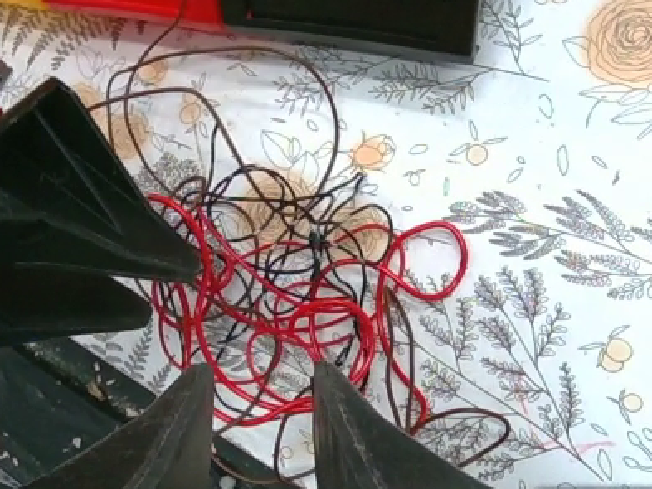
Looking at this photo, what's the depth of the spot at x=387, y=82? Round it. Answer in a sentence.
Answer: The depth is 12 inches.
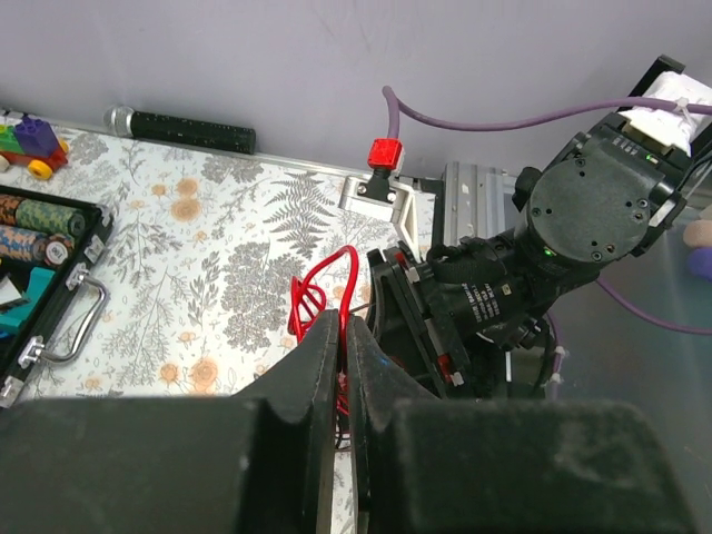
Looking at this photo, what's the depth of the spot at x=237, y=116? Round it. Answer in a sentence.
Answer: The depth is 26 inches.
